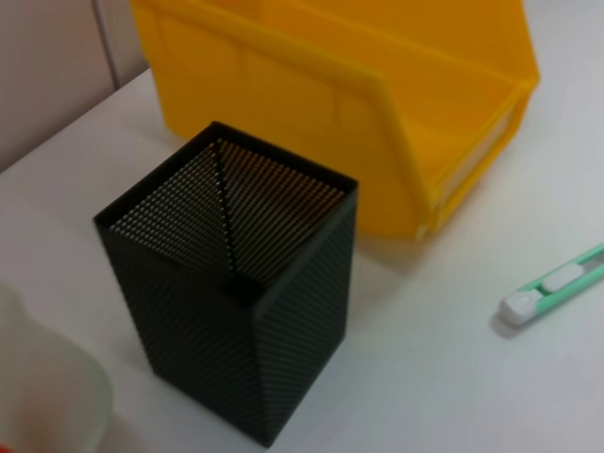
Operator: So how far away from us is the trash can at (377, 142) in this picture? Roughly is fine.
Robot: I'd say 27 centimeters.
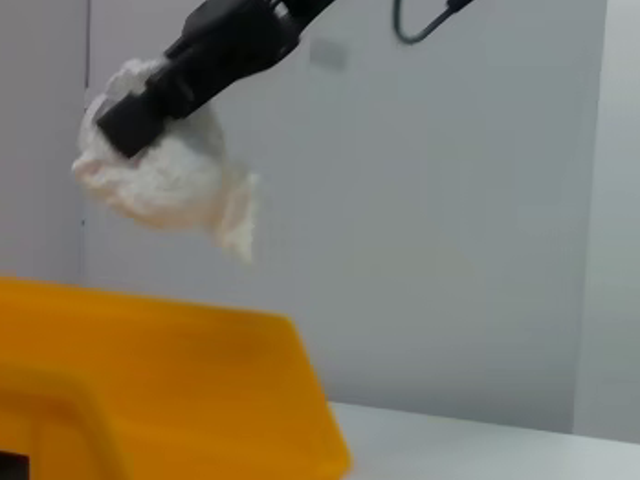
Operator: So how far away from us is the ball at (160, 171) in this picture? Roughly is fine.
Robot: I'd say 47 centimeters.
